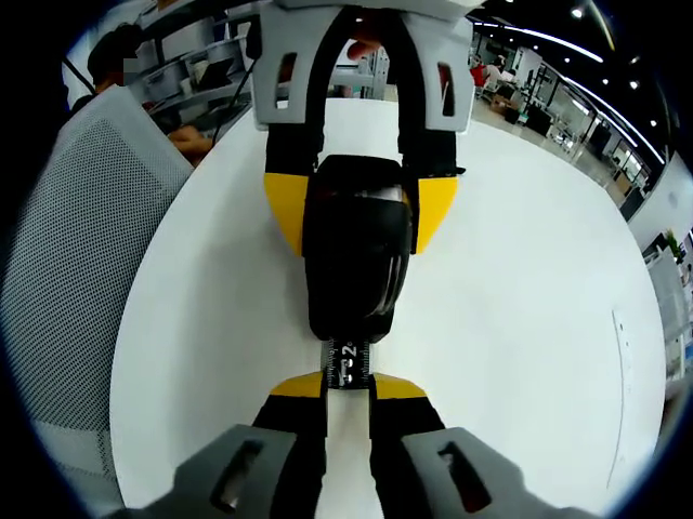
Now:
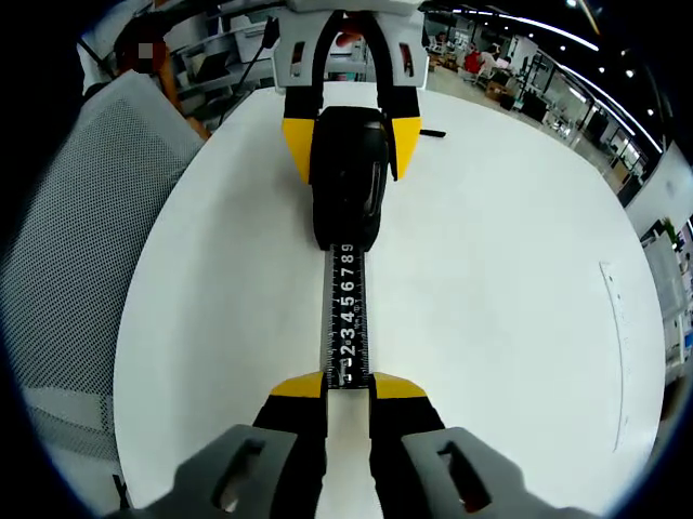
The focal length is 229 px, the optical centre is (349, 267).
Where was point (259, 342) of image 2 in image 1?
hidden
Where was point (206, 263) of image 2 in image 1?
[193, 336]
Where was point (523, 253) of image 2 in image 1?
[544, 319]
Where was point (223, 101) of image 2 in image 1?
[225, 110]
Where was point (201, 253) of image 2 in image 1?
[187, 323]
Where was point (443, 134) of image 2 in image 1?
[463, 169]
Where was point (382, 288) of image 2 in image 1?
hidden
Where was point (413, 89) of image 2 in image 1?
[451, 134]
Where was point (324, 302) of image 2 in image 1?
hidden
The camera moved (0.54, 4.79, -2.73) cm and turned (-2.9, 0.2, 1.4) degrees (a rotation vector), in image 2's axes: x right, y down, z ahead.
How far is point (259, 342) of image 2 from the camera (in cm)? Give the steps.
Same point in image 1: hidden, so can't triangulate
Depth by eye ≈ 13.2 cm
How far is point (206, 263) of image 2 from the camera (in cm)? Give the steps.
Same point in image 1: (193, 336)
Lens distortion: too large to triangulate
Depth by eye ≈ 15.6 cm
